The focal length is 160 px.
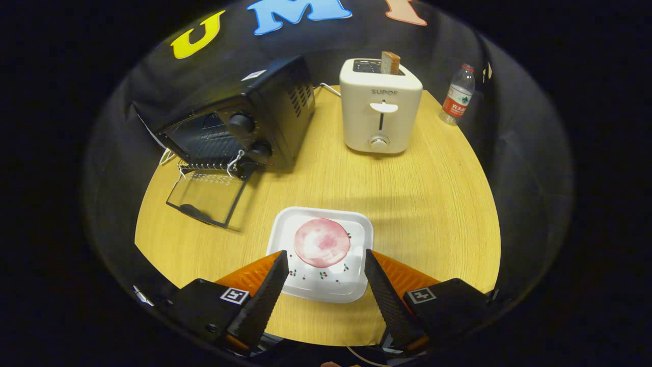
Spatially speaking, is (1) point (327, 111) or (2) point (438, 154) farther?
(1) point (327, 111)

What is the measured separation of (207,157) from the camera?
0.30 m

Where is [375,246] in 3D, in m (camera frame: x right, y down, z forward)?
(0.065, 0.100, 0.218)

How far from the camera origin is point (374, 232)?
22.9cm

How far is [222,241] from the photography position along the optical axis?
0.776 ft

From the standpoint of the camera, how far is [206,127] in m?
0.36

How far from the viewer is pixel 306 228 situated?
0.23 metres

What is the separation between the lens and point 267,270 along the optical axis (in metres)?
0.10

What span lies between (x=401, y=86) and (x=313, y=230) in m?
0.27

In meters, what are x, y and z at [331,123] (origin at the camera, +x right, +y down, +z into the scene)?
(0.002, -0.178, 0.376)

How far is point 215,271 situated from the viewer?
0.20 metres

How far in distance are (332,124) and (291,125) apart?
0.14 m

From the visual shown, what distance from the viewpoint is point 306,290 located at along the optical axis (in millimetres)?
184

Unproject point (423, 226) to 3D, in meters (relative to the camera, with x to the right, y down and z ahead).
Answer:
(0.149, 0.073, 0.226)

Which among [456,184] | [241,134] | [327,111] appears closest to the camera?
[241,134]

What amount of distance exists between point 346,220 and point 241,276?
0.18 meters

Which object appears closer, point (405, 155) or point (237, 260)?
point (237, 260)

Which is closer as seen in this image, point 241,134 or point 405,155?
point 241,134

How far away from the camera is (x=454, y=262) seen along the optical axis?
7.03 inches

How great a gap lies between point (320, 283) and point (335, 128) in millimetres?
354

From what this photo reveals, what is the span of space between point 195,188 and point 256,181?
0.20 meters

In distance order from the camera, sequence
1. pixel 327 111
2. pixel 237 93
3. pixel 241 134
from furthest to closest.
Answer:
pixel 327 111, pixel 241 134, pixel 237 93

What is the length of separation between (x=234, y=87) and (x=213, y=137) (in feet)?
0.87
